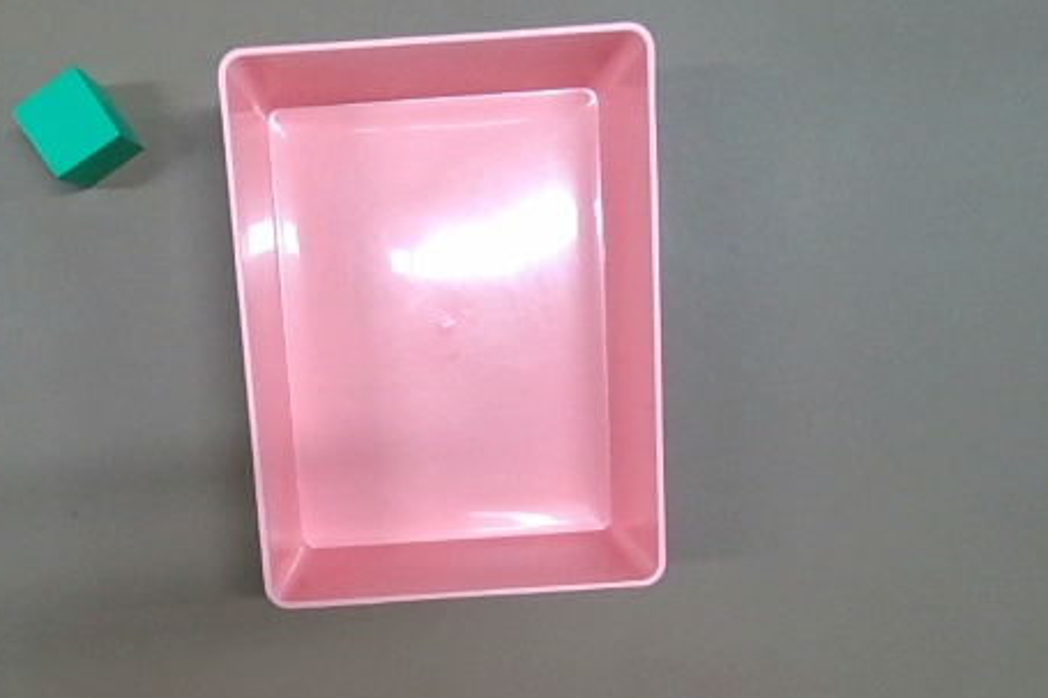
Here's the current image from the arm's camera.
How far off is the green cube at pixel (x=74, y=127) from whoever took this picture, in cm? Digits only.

54.2

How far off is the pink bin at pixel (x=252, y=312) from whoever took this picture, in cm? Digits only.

52.3

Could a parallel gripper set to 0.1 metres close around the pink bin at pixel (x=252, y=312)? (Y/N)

N

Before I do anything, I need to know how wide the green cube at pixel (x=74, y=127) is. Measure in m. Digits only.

0.055

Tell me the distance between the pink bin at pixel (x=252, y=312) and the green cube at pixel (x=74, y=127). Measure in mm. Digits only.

163

